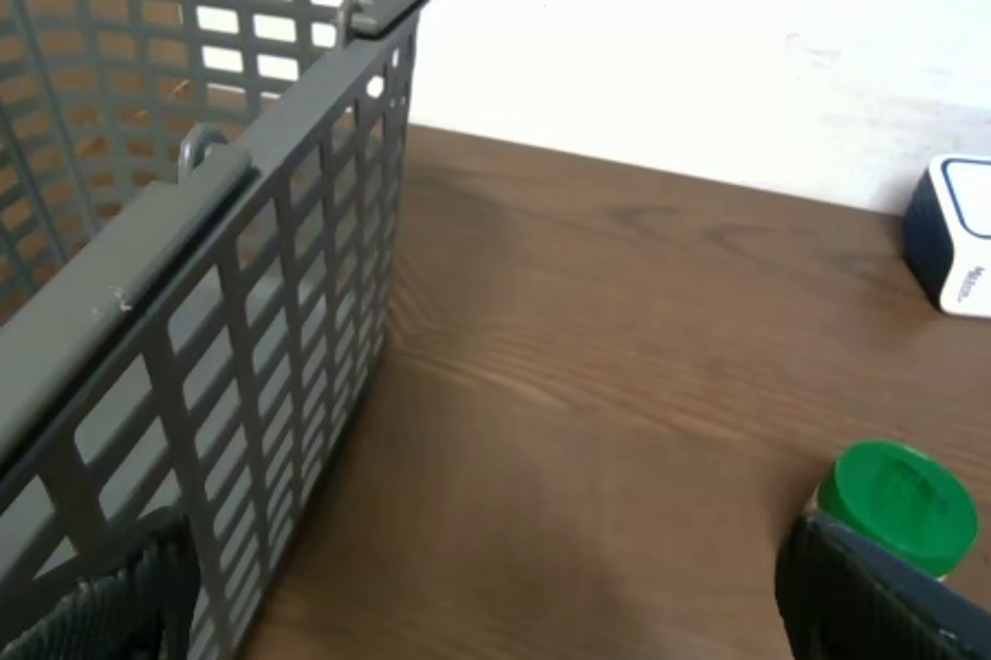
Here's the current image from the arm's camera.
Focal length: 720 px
Input: Which way, and how far, should the hand shift sideways to be centered on the green round lid? In m, please.
Output: 0.203 right
Input: Along the gripper's pointing direction, would the green round lid lie beyond a 0.4 meters advance? Return a boolean.
Output: False
